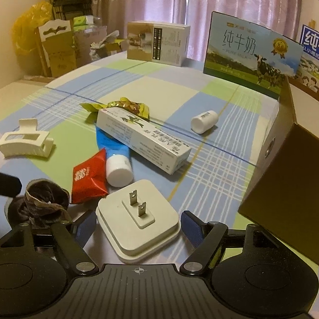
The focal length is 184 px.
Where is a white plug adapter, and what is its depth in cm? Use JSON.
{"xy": [124, 220], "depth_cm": 13.0}
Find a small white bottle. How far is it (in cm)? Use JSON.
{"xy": [204, 121], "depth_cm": 25.3}
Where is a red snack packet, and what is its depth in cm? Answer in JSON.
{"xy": [88, 178], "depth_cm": 17.2}
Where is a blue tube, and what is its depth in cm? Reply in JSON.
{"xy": [114, 157], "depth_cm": 19.4}
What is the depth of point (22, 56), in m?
1.10
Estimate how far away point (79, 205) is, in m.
0.18
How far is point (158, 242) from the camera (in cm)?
13.0
